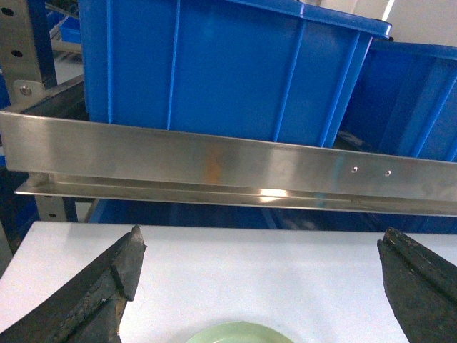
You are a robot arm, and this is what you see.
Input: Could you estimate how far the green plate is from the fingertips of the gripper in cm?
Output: 27.2 cm
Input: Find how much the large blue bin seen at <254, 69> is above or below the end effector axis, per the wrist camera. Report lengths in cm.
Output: Up: 1.2 cm
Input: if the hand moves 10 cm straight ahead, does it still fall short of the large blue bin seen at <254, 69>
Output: Yes
